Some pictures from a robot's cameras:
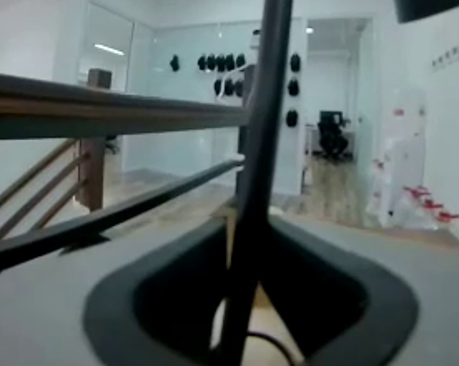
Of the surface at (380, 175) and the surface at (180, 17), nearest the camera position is the surface at (380, 175).
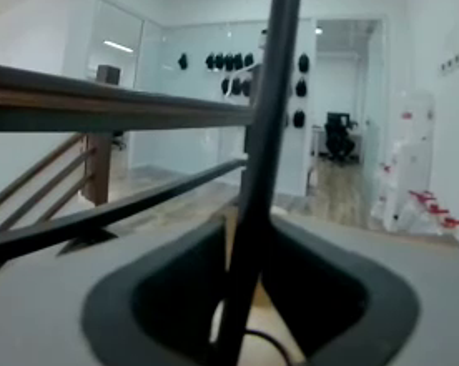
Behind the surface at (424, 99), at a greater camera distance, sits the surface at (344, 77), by 3.3 m.
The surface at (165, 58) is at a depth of 3.7 m.
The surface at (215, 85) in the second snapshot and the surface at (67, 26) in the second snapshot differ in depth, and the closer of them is the surface at (67, 26) in the second snapshot.
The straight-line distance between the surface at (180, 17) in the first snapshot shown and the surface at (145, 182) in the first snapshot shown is 2.6 m.
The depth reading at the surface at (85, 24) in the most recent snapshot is 2.4 m.
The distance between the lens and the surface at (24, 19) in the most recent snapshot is 2.6 m.
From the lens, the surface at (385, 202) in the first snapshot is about 2.3 m away.
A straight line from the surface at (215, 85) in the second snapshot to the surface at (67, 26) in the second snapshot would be 2.1 m long.
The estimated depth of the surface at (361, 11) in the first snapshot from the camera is 2.4 m.
